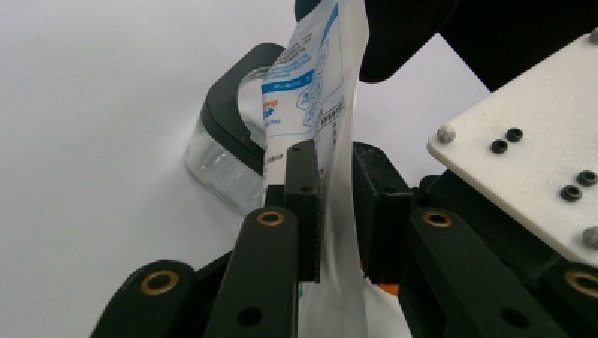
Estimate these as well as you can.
Q1. What depth would a depth sensor at the camera report for the point at (x=461, y=65)?
A1. I'd estimate 455 millimetres.

Q2. Tell me the distance from the camera to the black lid seen at (x=233, y=145).
A2. The black lid seen at (x=233, y=145) sits about 165 millimetres away.

Q3. How far does the camera sit from the point at (x=356, y=114)?
A3. Looks like 325 millimetres.

Q4. depth of the point at (x=408, y=172)
A4. 326 millimetres, roughly.

Q5. What's the distance from my viewpoint to the point at (x=453, y=56)?
A5. Estimated at 456 millimetres.

Q6. What distance separates the point at (x=115, y=93) from the camera?
A6. 226 millimetres.

